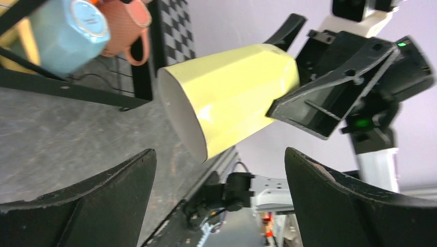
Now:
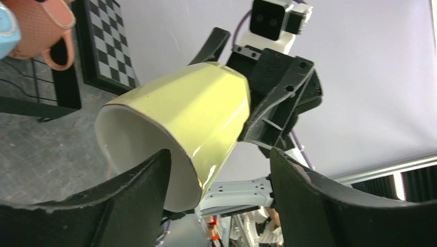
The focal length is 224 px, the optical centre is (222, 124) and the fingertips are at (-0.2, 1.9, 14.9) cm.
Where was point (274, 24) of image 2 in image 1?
[357, 3]
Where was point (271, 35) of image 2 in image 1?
[354, 16]
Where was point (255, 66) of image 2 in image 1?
[326, 51]
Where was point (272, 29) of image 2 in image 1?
[356, 9]
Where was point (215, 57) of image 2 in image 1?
[286, 43]
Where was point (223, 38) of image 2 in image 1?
[297, 23]
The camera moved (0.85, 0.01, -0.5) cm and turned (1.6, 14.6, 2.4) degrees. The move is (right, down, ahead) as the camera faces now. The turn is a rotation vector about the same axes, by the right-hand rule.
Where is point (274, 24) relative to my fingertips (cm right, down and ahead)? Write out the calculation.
In image 1: (357, 3)
Lens distortion: small
Corrected for the turn = (357, 3) rotated by (-1.6, -14.6, -2.4) degrees = (283, 19)
Disparity in x = 283 - 274 = 9 px, too small to triangulate
Estimated depth ≈ 25.5 cm
Right of the camera = (x - centre x) · depth / focal length = (274 - 222) · 25.5 / 224 = 5.9 cm
Down from the camera = (y - centre y) · depth / focal length = (24 - 124) · 25.5 / 224 = -11.4 cm
From the fingertips = (right, down, depth) - fingertips = (5.9, -11.4, 25.5) - (-0.2, 1.9, 14.9) = (6.1, -13.3, 10.6) cm
Would closing now pinch that exact spot? no
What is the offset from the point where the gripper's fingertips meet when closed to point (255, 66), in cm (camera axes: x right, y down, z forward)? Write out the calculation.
In image 1: (326, 51)
Lens distortion: small
Corrected for the turn = (326, 51) rotated by (-1.6, -14.6, -2.4) degrees = (260, 60)
Disparity in y = 60 - 66 = -6 px, too small to triangulate
Estimated depth ≈ 25.3 cm
Right of the camera = (x - centre x) · depth / focal length = (255 - 222) · 25.3 / 224 = 3.7 cm
Down from the camera = (y - centre y) · depth / focal length = (66 - 124) · 25.3 / 224 = -6.6 cm
From the fingertips = (right, down, depth) - fingertips = (3.7, -6.6, 25.3) - (-0.2, 1.9, 14.9) = (3.9, -8.5, 10.4) cm
Would closing now pinch that exact spot? no
